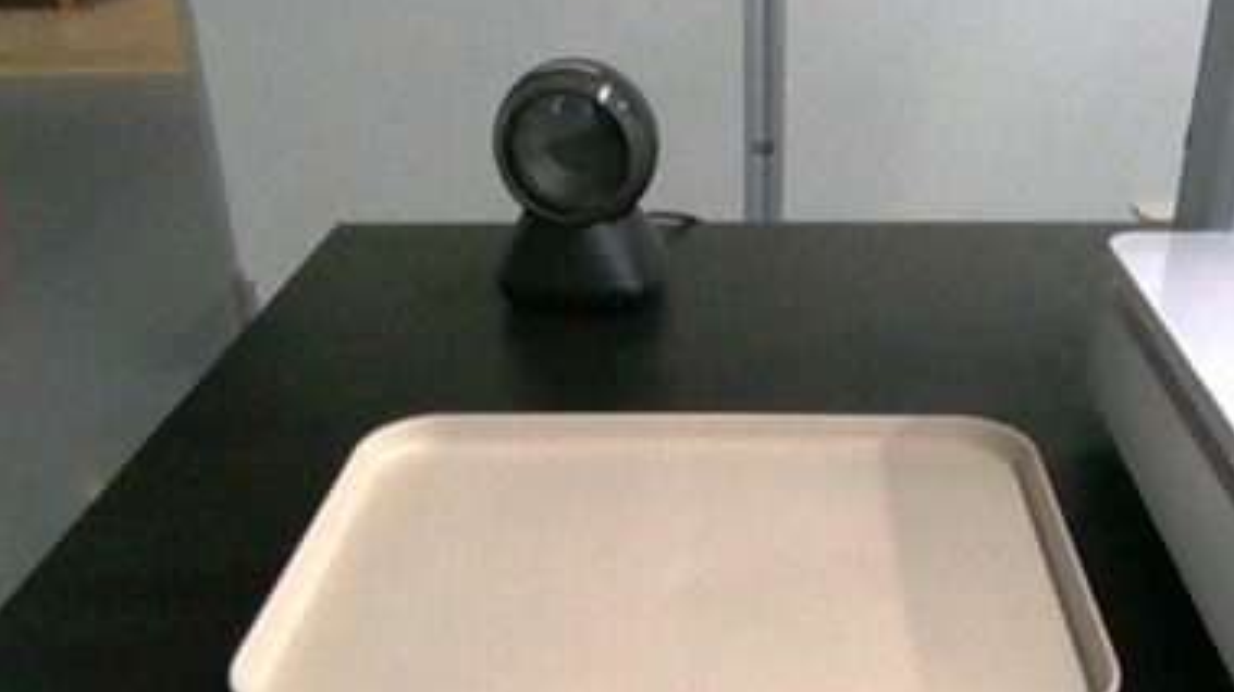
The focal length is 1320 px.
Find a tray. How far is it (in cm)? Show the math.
Position in the image: (507, 572)
Endpoints: (286, 573), (1086, 581)
Apparent size = sqrt((1086 - 286)^2 + (581 - 573)^2) = 800 px
Real size ≈ 30.1 cm
Depth = focal length * real size / apparent size = 1320 * 30.1 / 800 = 49.7 cm
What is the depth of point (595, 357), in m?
0.696
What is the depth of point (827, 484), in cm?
57.1
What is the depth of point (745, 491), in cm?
56.7
